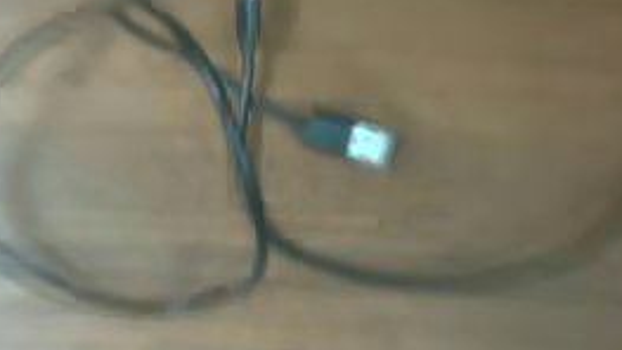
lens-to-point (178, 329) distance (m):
0.255
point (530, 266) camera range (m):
0.265
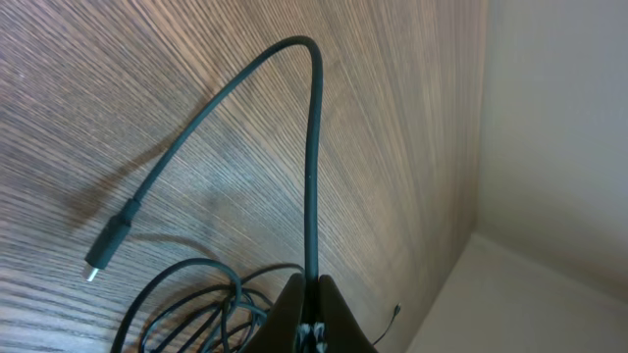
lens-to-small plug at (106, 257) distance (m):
0.162
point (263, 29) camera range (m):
0.187
